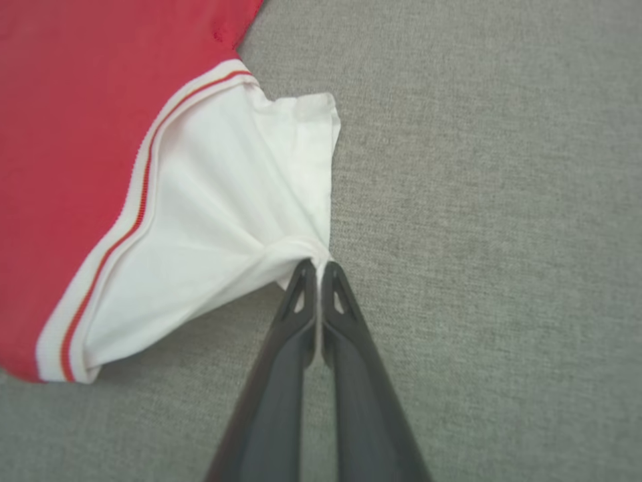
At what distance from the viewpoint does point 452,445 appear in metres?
0.105

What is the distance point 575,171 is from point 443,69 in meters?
0.078

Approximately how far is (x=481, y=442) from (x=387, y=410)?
0.227 feet

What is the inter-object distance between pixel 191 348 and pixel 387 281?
0.077 m

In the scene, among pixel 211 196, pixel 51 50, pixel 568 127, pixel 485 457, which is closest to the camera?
pixel 485 457

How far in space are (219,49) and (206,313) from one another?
5.29 inches

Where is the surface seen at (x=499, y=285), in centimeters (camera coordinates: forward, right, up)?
(12.3, 6.5, -1.6)

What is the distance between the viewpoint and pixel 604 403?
108 mm

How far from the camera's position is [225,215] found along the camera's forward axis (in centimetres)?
12.5

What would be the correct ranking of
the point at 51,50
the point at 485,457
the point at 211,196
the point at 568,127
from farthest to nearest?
the point at 51,50 > the point at 568,127 > the point at 211,196 > the point at 485,457

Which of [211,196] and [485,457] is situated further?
[211,196]

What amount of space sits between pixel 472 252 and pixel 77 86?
209mm

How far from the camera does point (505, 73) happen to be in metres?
0.166

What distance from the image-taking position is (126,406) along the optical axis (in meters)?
0.114

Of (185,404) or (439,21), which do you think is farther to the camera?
(439,21)

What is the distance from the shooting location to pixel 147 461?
10.8 centimetres

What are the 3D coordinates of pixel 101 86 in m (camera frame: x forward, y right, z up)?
(0.165, -0.116, 0.082)

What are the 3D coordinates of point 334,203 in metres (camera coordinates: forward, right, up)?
(0.137, 0.005, 0.016)

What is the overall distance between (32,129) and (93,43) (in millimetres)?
61

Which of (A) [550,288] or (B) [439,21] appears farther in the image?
(B) [439,21]

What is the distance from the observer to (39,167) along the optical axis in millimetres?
148

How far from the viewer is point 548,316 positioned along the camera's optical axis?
0.119 m

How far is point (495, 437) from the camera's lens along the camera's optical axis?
0.344 ft
